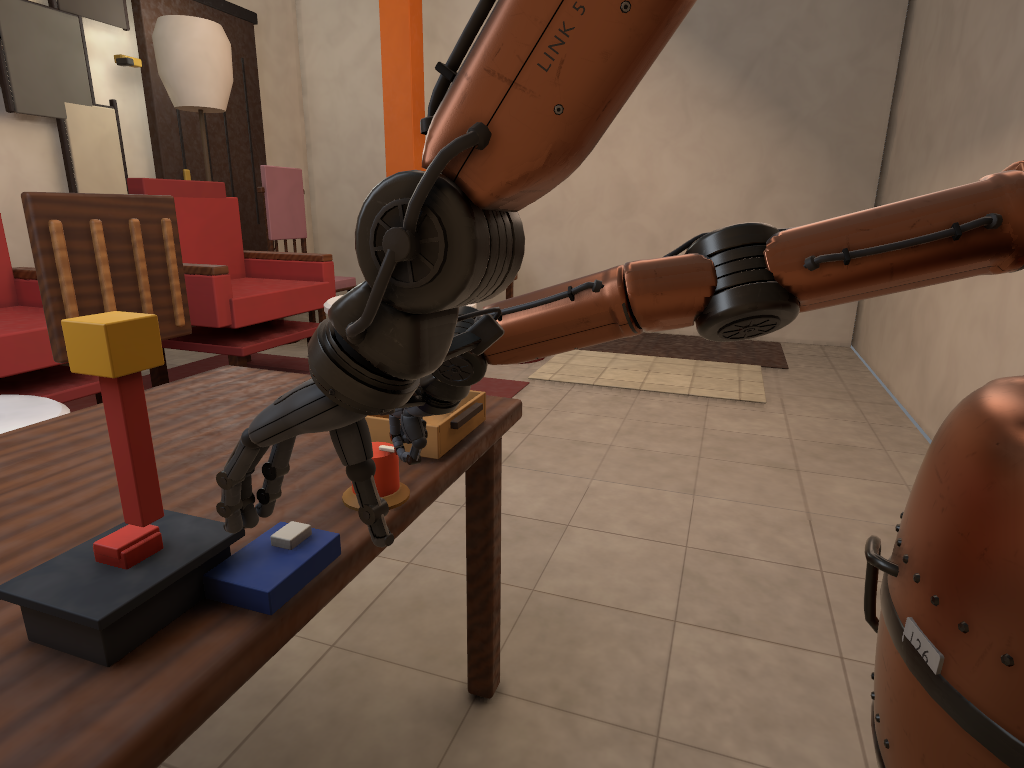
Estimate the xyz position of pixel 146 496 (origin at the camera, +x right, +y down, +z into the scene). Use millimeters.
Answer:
(-364, 112, 612)

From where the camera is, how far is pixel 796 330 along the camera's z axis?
5.71 m

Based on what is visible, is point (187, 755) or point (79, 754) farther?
point (187, 755)

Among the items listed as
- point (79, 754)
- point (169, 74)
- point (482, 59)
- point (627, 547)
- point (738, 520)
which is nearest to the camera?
point (482, 59)

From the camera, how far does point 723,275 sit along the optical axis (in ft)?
1.86

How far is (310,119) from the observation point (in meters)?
6.81

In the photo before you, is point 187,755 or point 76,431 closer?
point 76,431

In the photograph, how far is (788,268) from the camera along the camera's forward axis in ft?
1.80

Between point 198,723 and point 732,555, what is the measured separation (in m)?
1.99

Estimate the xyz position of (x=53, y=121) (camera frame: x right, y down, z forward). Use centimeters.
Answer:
(-326.0, -186.6, 436.8)

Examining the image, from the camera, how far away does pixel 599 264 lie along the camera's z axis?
6161 mm

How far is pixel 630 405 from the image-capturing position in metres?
3.87

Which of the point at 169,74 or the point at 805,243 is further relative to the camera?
the point at 169,74

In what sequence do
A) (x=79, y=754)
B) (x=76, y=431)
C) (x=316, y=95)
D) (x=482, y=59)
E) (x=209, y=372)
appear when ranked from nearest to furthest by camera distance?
(x=482, y=59) < (x=79, y=754) < (x=76, y=431) < (x=209, y=372) < (x=316, y=95)

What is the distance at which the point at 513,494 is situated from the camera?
265.4cm

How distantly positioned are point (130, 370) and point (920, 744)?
715 millimetres

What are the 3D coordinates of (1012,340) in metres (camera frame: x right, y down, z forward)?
(2.057, -0.179, 2.525)

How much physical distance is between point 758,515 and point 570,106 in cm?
252.7

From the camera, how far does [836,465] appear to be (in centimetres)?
299.7

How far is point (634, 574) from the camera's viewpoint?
6.836 feet

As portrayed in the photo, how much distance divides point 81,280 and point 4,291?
175.6 centimetres

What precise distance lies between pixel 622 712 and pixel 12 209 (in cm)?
495.5

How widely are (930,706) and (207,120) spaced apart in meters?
6.34
